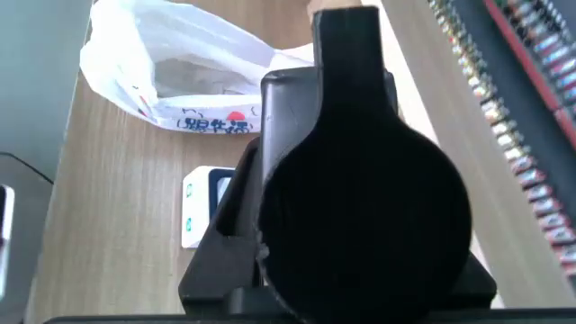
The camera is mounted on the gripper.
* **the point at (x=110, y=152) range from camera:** 0.363 m
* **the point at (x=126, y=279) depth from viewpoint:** 0.322 m
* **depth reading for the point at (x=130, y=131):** 0.389 m
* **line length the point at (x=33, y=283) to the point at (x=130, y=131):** 0.194 m
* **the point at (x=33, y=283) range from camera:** 0.279 m
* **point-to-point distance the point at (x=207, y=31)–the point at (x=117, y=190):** 0.279 m
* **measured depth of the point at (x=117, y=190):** 0.351 m
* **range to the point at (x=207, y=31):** 0.466 m
